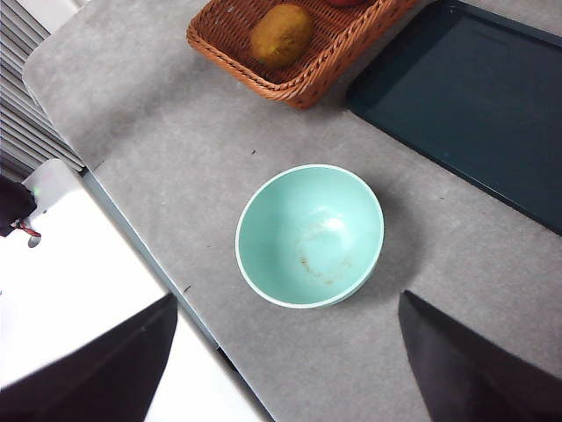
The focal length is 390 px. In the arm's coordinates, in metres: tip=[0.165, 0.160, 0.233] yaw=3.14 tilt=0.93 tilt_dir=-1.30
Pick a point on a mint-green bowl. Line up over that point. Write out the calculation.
Mint-green bowl: at (310, 235)
Where the gripper would land: (384, 381)
Offset right in the picture ≈ -0.050 m
Offset up in the picture ≈ 0.123 m
Picture right, in the arm's axes = (cos(yaw), sin(yaw)) = (cos(3.14), sin(3.14)) = (-1.000, 0.002)
Picture up, in the arm's axes = (-sin(yaw), cos(yaw)) = (-0.002, -1.000)
Move = offset right × picture right + offset up × picture up = -0.050 × (-1.000, 0.002) + 0.123 × (-0.002, -1.000) = (0.050, -0.123) m
Goal = tip + move = (0.165, 0.160) + (0.050, -0.123) = (0.215, 0.037) m
Distance to move = √(0.050² + (-0.123)²) = 0.133 m
Lined up already (within 0.02 m)? 0.133 ≥ 0.02, so no
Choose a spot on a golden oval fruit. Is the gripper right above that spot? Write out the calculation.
Golden oval fruit: at (282, 34)
Where the gripper would land: (384, 381)
Offset right in the picture ≈ -0.059 m
Offset up in the picture ≈ 0.330 m
Picture right, in the arm's axes = (cos(yaw), sin(yaw)) = (cos(3.14), sin(3.14)) = (-1.000, 0.002)
Picture up, in the arm's axes = (-sin(yaw), cos(yaw)) = (-0.002, -1.000)
Move = offset right × picture right + offset up × picture up = -0.059 × (-1.000, 0.002) + 0.330 × (-0.002, -1.000) = (0.058, -0.330) m
Goal = tip + move = (0.165, 0.160) + (0.058, -0.330) = (0.223, -0.170) m
Distance to move = √(0.058² + (-0.330)²) = 0.335 m
Lined up (within 0.02 m)? 0.335 ≥ 0.02, so no
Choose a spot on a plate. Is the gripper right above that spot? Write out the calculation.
Plate: at (465, 96)
Where the gripper would land: (384, 381)
Offset right in the picture ≈ 0.104 m
Offset up in the picture ≈ 0.239 m
Picture right, in the arm's axes = (cos(yaw), sin(yaw)) = (cos(3.14), sin(3.14)) = (-1.000, 0.002)
Picture up, in the arm's axes = (-sin(yaw), cos(yaw)) = (-0.002, -1.000)
Move = offset right × picture right + offset up × picture up = 0.104 × (-1.000, 0.002) + 0.239 × (-0.002, -1.000) = (-0.104, -0.239) m
Goal = tip + move = (0.165, 0.160) + (-0.104, -0.239) = (0.061, -0.079) m
Distance to move = √((-0.104)² + (-0.239)²) = 0.261 m
Lined up (within 0.02 m)? 0.261 ≥ 0.02, so no
